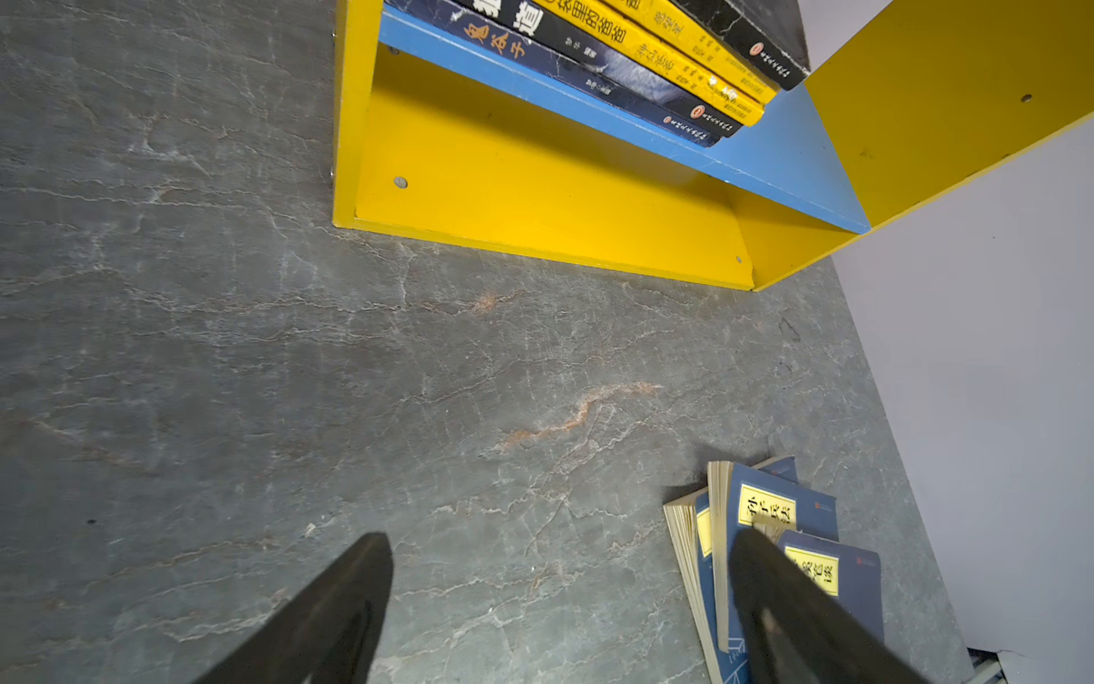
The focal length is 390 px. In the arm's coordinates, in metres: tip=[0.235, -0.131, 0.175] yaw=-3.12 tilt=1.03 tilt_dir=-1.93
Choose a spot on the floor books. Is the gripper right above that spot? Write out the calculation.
Floor books: at (770, 509)
Where the gripper would land: (399, 550)
Error right in the image ≈ 0.313 m
Error up in the image ≈ 0.025 m
Image right, in the arm's axes = (cos(yaw), sin(yaw)) = (cos(-3.12), sin(-3.12)) = (-1.000, -0.022)
Image up, in the arm's axes = (-sin(yaw), cos(yaw)) = (0.022, -1.000)
Move = error right * image right + error up * image up = 0.313 * (-1.000, -0.022) + 0.025 * (0.022, -1.000) = (-0.312, -0.032) m
Target = tip + move = (0.235, -0.131) + (-0.312, -0.032) = (-0.077, -0.163) m
Distance to move = sqrt((-0.312)^2 + (-0.032)^2) = 0.314 m
Lined up (within 0.02 m)? 0.314 >= 0.02, so no
